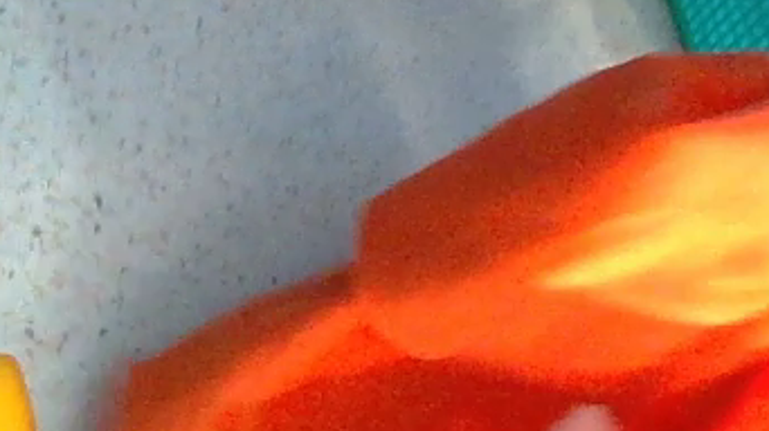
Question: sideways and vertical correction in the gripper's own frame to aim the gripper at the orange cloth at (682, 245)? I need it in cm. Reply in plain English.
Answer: The gripper should go 6.6 centimetres right and 7.1 centimetres down.

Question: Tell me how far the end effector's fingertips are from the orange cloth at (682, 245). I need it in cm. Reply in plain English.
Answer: Roughly 15.6 centimetres.

